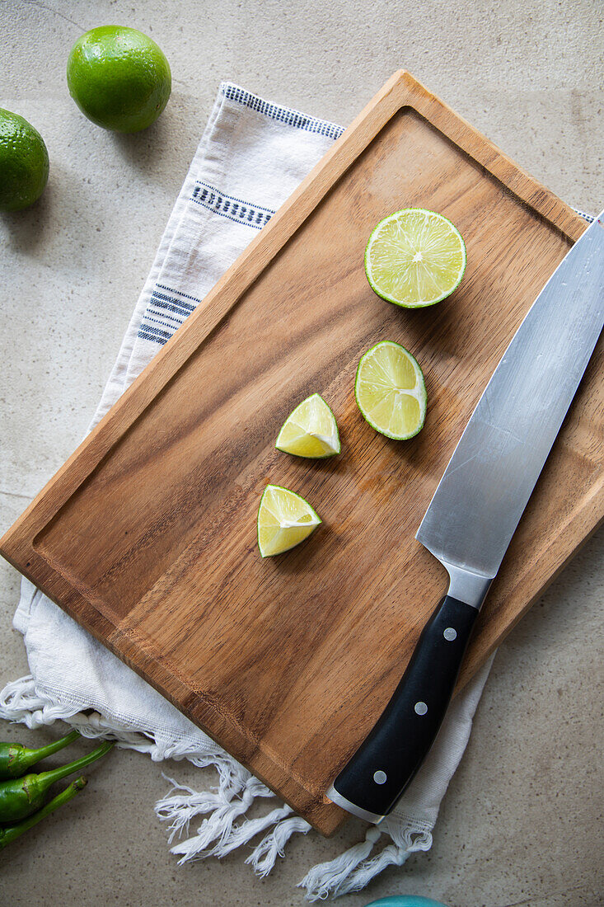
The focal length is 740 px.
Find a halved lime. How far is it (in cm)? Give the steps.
Pixel: (414, 257)
Endpoints: (367, 277), (462, 239)
Span in the image = √((462 − 367)² + (277 − 239)²) = 102 px
Actual span ≈ 5.0 cm
Distance = focal length × actual span ÷ span in the image = 740 × 5.0 ÷ 102 = 36.3 cm
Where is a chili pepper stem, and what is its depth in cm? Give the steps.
Pixel: (74, 764)
Endpoints: (39, 782), (114, 744)
Span in the image = √((114 − 39)² + (782 − 744)²) = 84 px
Actual span ≈ 4.6 cm
Distance = focal length × actual span ÷ span in the image = 740 × 4.6 ÷ 84 = 40.5 cm
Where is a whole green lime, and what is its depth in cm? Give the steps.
Pixel: (119, 78)
Endpoints: (83, 35), (154, 121)
Span in the image = √((154 − 83)² + (121 − 35)²) = 112 px
Actual span ≈ 5.8 cm
Distance = focal length × actual span ÷ span in the image = 740 × 5.8 ÷ 112 = 38.3 cm
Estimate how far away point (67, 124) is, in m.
0.439
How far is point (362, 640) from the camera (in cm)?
37.8
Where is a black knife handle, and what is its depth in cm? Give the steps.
Pixel: (409, 715)
Endpoints: (358, 813), (465, 604)
Span in the image = √((465 − 358)² + (813 − 604)²) = 235 px
Actual span ≈ 11.3 cm
Distance = focal length × actual span ÷ span in the image = 740 × 11.3 ÷ 235 = 35.6 cm
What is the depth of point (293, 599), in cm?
37.9
